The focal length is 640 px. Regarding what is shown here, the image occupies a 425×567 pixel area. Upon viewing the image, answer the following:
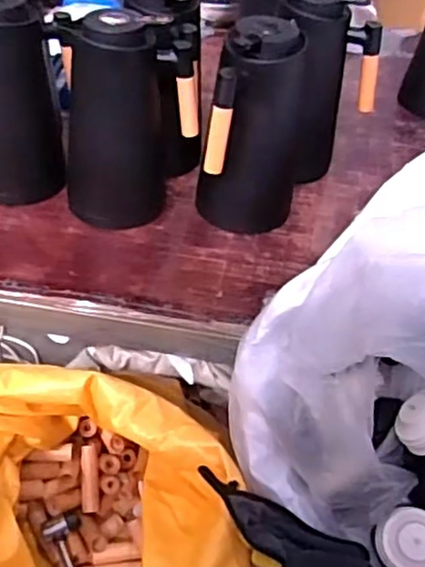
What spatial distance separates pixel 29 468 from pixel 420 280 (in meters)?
0.520

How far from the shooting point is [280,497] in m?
0.673

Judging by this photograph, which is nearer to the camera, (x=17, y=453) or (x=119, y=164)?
(x=17, y=453)

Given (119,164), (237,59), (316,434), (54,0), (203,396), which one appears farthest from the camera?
(54,0)

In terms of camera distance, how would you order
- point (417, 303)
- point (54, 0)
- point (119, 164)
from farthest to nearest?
point (54, 0)
point (119, 164)
point (417, 303)

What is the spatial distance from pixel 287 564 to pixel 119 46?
0.583 meters

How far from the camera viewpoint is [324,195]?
3.119ft

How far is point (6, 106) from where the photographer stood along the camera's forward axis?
0.809 meters

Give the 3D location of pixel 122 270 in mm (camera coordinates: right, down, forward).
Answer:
(-111, -16, 790)

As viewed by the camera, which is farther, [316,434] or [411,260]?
[316,434]

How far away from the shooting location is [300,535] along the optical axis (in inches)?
26.72

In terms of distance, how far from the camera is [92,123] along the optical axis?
2.588 feet

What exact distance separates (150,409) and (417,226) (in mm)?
345

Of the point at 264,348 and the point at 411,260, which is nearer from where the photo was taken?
the point at 411,260

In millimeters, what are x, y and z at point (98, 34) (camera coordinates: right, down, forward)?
(-129, -283, 730)

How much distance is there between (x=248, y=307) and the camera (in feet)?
2.493

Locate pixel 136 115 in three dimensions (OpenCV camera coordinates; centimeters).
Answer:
(-9.4, -20.5, 78.6)

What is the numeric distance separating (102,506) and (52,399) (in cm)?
17.0

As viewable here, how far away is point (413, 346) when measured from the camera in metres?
0.521

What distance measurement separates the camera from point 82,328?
30.58 inches

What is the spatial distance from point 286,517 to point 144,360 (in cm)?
33.5

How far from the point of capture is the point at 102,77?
29.78 inches

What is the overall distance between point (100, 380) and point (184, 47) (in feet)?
1.328
